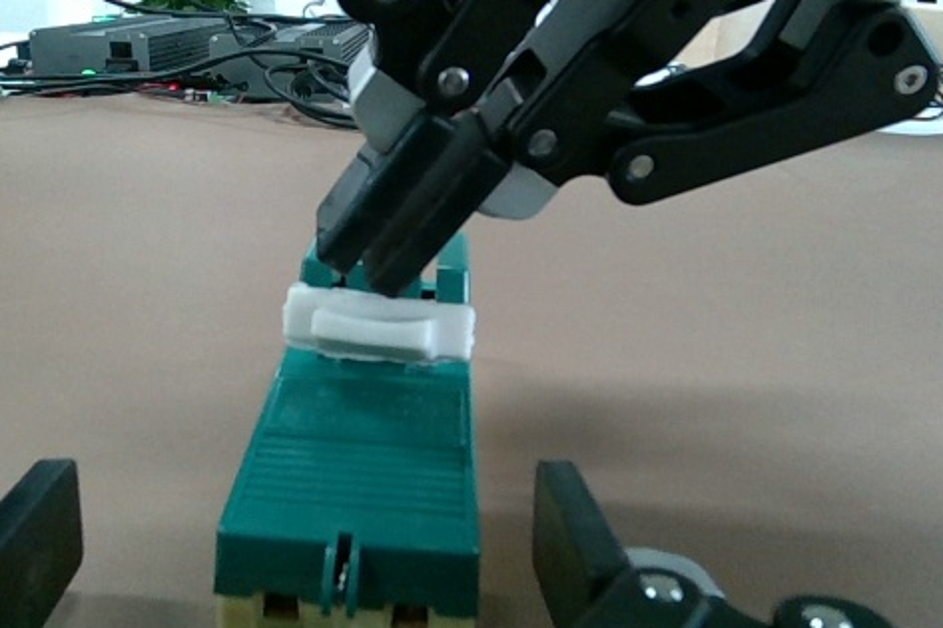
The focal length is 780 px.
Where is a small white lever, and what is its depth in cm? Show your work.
Pixel: (377, 325)
Edge pixels: (284, 315), (472, 340)
Size in the image = √((472 - 284)² + (340 - 315)²) = 190 px
Real size ≈ 4.2 cm
Distance from the camera = focal length × real size / size in the image = 780 × 4.2 / 190 = 17.2 cm
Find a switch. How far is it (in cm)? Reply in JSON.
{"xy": [359, 463], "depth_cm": 14.3}
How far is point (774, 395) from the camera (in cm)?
22.3
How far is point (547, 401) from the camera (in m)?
0.219
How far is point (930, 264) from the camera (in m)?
0.327
